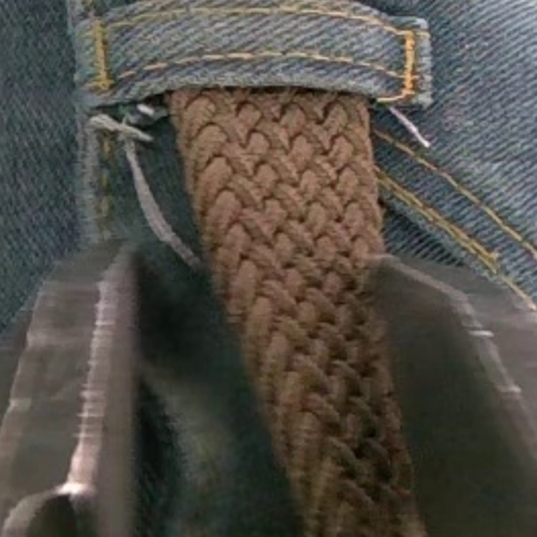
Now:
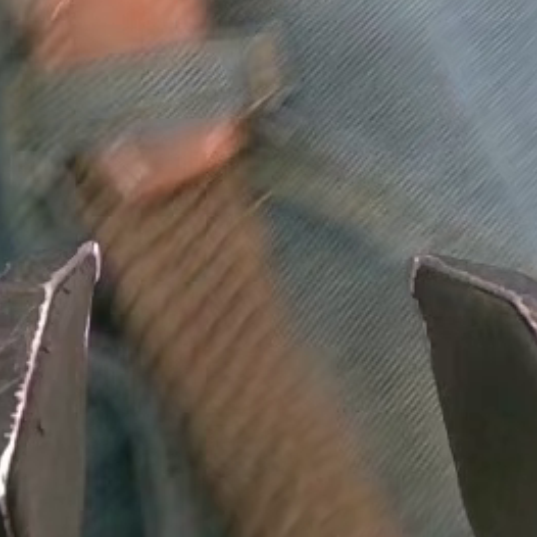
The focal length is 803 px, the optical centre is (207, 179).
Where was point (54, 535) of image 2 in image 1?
on the gripper
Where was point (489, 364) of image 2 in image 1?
on the gripper
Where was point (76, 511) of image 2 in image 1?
on the gripper
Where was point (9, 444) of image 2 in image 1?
on the gripper
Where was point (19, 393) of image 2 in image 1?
on the gripper
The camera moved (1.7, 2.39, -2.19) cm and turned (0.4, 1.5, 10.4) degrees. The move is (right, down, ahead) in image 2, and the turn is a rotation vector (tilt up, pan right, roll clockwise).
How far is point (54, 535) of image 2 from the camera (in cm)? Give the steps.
In image 1: it moves with the camera, so can't triangulate
Depth by eye ≈ 7.0 cm
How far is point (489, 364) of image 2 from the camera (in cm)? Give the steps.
In image 1: it moves with the camera, so can't triangulate
Depth by eye ≈ 8.1 cm
